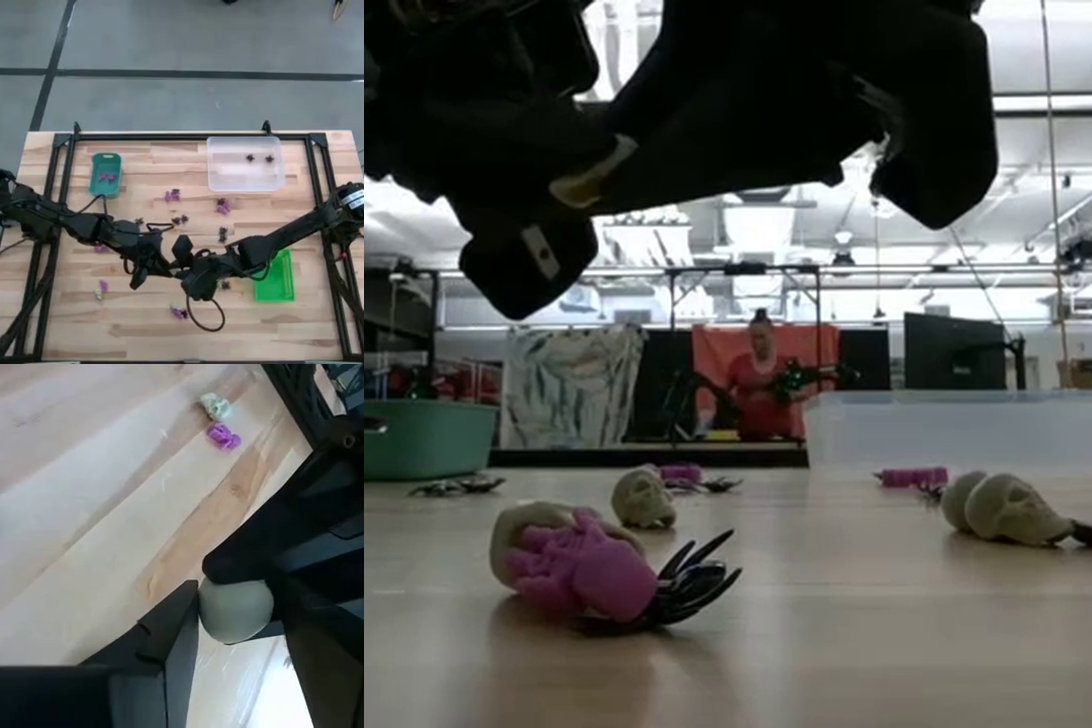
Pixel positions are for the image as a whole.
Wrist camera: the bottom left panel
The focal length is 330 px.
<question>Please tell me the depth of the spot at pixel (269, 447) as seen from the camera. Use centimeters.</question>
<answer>Its depth is about 36.4 centimeters.</answer>
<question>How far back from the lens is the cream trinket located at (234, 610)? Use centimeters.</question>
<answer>9.6 centimeters.</answer>
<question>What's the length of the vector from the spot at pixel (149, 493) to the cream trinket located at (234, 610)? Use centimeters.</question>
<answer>Just about 16.9 centimeters.</answer>
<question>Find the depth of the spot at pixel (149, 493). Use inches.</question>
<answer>9.8 inches, roughly.</answer>
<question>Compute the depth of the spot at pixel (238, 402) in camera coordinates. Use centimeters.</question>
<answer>Close to 34.6 centimeters.</answer>
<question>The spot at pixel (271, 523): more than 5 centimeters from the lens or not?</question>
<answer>yes</answer>
